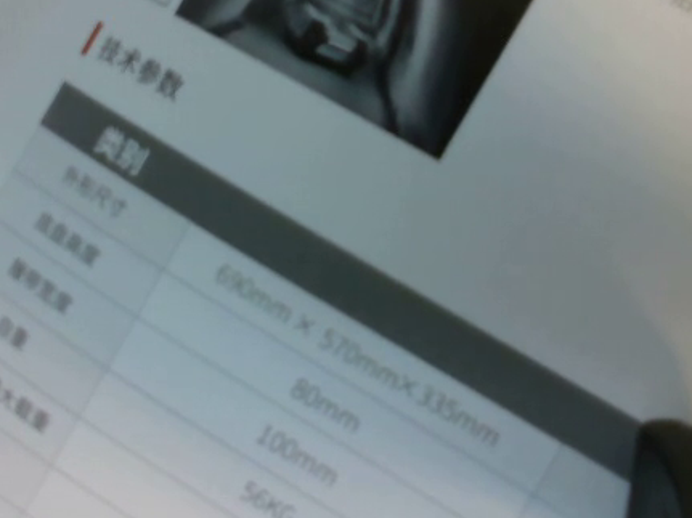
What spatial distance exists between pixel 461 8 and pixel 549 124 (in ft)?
0.067

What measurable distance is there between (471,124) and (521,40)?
0.013 metres

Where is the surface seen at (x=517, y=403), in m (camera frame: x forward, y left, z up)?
(0.131, -0.023, -0.019)

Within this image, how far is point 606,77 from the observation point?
0.437ft

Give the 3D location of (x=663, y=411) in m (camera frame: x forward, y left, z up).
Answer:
(0.130, -0.042, -0.020)

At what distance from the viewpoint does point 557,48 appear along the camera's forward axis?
134 mm

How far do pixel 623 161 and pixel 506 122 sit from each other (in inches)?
0.64

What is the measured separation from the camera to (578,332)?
0.131m

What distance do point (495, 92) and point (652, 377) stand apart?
0.043m

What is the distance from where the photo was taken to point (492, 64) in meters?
0.135

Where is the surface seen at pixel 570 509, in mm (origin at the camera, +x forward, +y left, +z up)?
(130, -29, -33)

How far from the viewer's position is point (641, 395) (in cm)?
13.1

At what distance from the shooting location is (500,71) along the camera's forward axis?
0.441ft

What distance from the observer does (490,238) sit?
0.436ft

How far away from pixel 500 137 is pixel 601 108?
14mm

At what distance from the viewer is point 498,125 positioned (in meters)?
0.134

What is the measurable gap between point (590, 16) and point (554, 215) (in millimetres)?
28

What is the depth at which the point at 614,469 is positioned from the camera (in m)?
0.130
